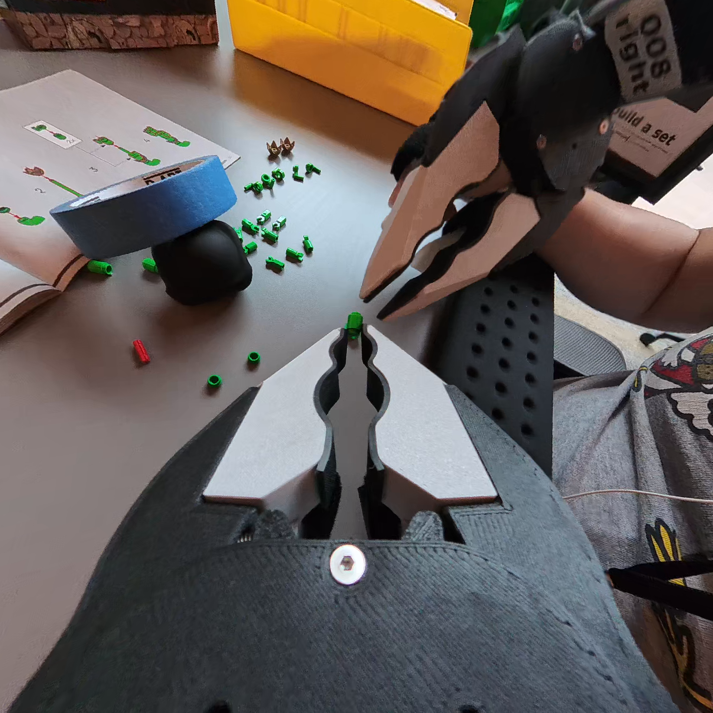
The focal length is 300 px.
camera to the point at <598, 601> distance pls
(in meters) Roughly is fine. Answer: 0.05
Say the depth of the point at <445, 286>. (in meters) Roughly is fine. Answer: 0.16
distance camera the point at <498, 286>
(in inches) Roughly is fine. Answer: 10
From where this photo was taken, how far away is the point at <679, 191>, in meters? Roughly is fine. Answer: 2.54
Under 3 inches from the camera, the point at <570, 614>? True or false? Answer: true
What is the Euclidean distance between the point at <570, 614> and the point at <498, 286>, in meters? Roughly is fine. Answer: 0.25
